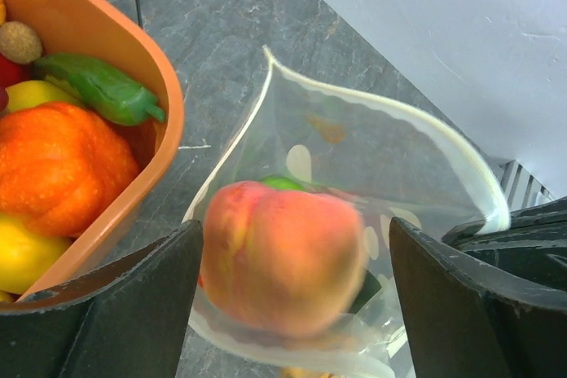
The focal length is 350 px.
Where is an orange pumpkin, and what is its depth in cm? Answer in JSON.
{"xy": [59, 166], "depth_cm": 18.7}
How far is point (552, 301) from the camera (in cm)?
6.5
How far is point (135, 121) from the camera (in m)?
0.214
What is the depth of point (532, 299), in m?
0.068
